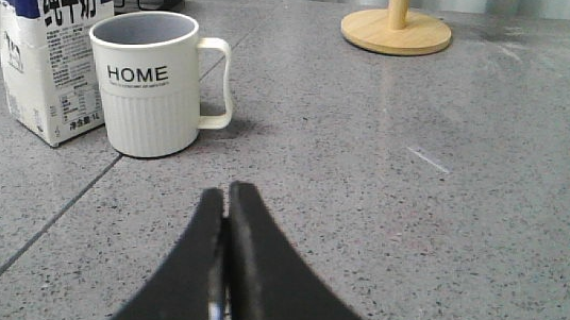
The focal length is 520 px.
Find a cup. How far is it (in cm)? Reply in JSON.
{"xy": [145, 52], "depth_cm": 36.7}
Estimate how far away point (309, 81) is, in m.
0.53
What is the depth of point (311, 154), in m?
0.41
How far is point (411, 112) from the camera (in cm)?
46.7
